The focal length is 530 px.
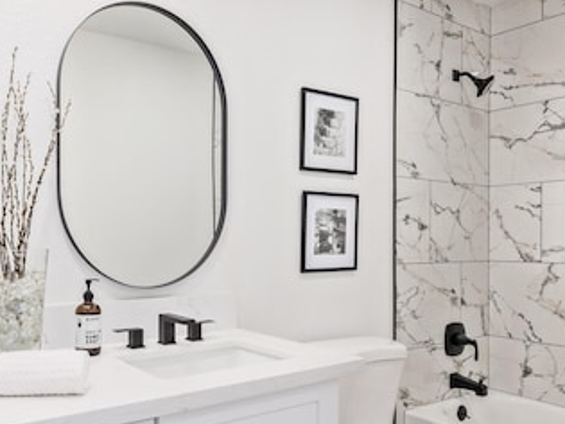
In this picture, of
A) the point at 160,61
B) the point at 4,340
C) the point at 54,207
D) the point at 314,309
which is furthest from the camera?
the point at 314,309

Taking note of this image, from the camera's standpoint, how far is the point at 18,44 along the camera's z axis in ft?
4.72

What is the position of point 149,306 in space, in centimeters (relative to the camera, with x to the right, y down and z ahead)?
(-44, 31, 166)

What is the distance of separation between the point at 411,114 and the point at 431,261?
0.73 meters

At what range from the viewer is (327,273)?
229cm

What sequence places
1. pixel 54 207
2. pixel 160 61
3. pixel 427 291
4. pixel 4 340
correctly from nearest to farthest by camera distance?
pixel 4 340
pixel 54 207
pixel 160 61
pixel 427 291

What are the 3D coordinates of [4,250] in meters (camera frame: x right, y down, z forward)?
(-0.74, 0.10, 1.29)

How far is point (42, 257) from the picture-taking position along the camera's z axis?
57.0 inches

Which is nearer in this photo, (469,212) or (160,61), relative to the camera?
(160,61)

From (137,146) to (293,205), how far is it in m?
0.72

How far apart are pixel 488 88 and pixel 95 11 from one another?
7.80 feet

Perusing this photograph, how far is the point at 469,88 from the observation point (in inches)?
122

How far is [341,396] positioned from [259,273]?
565 mm

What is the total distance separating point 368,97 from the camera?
2.52 metres

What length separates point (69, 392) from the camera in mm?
1010

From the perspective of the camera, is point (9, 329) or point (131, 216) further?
point (131, 216)

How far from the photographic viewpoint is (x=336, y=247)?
91.5 inches

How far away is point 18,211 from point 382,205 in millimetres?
1679

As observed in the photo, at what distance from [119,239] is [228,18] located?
3.05 ft

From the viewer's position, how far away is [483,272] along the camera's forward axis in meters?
3.15

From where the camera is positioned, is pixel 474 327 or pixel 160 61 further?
pixel 474 327

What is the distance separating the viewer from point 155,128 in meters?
1.74

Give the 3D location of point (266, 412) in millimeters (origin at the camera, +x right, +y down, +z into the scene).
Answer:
(-46, 497, 1294)
